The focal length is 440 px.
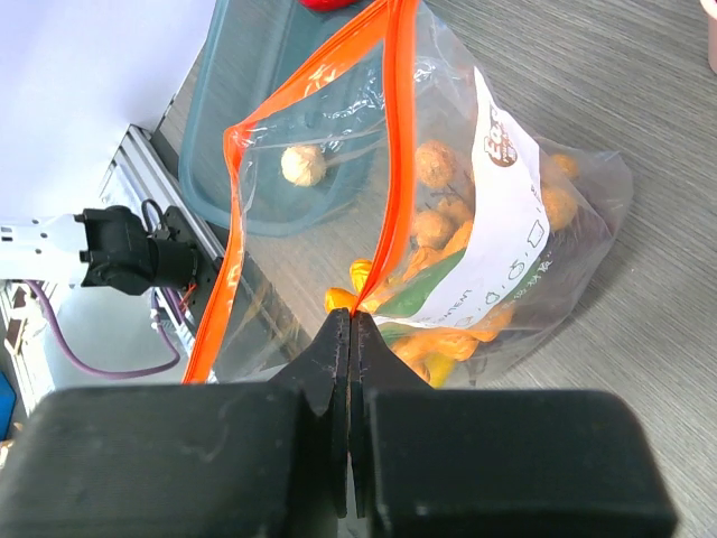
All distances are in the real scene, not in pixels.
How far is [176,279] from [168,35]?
0.394 m

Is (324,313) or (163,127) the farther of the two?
(163,127)

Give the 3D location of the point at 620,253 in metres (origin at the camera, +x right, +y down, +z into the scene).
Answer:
(0.188, -0.011, 0.315)

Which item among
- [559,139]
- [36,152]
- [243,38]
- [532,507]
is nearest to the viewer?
[532,507]

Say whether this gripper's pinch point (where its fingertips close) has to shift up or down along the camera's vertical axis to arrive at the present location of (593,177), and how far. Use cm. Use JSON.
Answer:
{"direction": "up", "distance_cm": 8.4}

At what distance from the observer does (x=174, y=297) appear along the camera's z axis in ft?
1.957

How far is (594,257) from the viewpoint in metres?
0.301

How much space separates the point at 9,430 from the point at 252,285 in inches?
31.82

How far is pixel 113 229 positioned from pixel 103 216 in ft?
0.057

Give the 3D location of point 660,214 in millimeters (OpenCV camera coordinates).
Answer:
(210, -38, 303)

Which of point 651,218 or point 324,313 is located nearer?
point 651,218

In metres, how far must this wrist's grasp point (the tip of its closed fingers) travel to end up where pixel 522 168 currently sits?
0.086

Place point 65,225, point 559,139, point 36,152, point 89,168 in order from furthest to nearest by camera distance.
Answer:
point 89,168, point 36,152, point 65,225, point 559,139

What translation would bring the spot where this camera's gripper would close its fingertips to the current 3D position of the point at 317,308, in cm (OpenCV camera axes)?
(-4.3, 2.5, 31.8)

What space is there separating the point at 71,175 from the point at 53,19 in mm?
244

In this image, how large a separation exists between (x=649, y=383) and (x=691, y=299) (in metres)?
0.063

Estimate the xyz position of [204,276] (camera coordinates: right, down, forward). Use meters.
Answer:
(-0.202, 0.010, 0.568)

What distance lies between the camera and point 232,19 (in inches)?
19.03

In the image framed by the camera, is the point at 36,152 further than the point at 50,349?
No

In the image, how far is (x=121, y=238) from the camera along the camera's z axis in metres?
0.483

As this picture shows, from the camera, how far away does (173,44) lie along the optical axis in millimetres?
680

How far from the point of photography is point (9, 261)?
1.358 feet

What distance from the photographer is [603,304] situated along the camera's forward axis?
0.318m

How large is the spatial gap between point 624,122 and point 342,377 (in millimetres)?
333

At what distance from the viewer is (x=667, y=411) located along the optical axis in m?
0.290

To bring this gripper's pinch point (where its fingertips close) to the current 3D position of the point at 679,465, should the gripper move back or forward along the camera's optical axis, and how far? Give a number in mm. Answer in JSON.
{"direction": "forward", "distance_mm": 135}

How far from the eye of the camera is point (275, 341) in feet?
1.639
